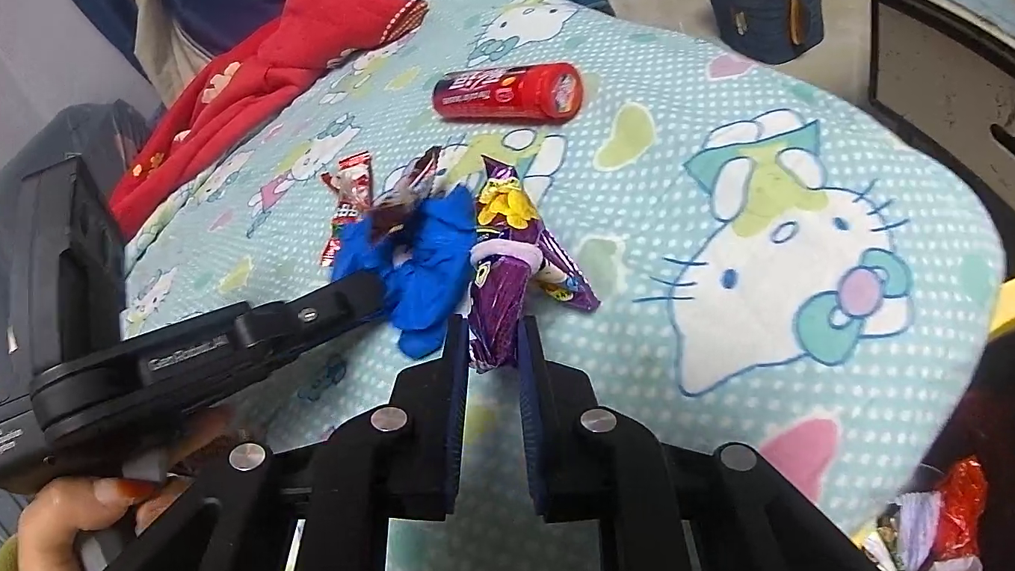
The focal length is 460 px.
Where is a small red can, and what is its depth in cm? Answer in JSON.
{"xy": [539, 93], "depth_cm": 23.3}
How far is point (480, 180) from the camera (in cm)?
23.8
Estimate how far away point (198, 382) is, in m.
0.114
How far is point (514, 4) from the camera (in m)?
0.382
